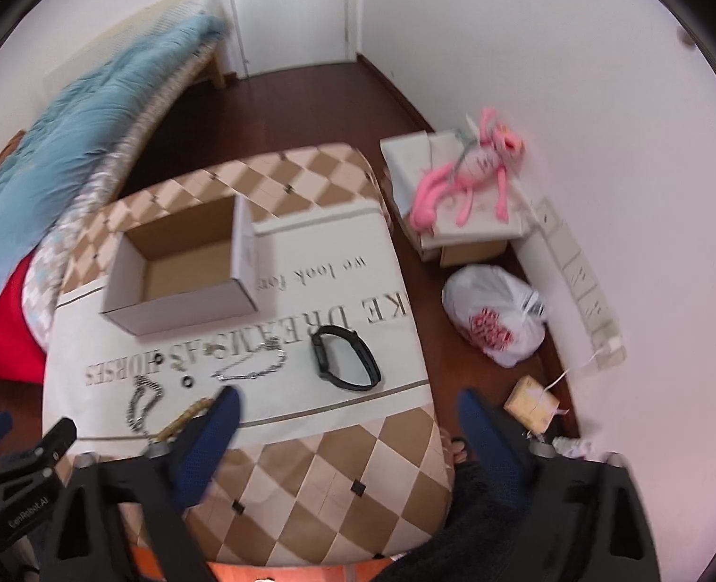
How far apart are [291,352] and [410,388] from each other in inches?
4.95

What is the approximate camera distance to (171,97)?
810mm

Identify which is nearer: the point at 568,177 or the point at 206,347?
the point at 206,347

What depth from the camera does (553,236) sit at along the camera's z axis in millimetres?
621

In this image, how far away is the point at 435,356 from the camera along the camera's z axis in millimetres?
742

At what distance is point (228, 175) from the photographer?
419 millimetres

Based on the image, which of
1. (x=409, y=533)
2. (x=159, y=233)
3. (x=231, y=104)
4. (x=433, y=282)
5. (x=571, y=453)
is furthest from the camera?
(x=231, y=104)

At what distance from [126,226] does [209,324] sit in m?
0.286

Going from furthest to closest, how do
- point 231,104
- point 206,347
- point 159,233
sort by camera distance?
point 231,104 → point 159,233 → point 206,347

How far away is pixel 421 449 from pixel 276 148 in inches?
50.98

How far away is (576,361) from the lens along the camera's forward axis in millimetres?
583

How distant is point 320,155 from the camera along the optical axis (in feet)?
1.435

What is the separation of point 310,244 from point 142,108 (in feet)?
2.948

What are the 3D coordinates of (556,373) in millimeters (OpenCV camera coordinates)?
(564, 222, 658)

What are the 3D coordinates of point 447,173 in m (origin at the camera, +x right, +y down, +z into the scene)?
(0.258, -0.342, 0.768)

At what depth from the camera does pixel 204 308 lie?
27.4 centimetres

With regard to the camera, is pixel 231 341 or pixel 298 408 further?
pixel 231 341

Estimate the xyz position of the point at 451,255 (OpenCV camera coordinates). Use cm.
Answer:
(24.8, -9.7, 74.5)

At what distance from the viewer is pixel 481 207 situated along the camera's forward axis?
29.04 inches

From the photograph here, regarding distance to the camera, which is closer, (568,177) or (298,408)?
(298,408)

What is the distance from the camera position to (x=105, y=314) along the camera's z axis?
0.229 meters

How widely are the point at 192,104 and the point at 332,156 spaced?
6.305ft

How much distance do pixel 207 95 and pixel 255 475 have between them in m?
2.351
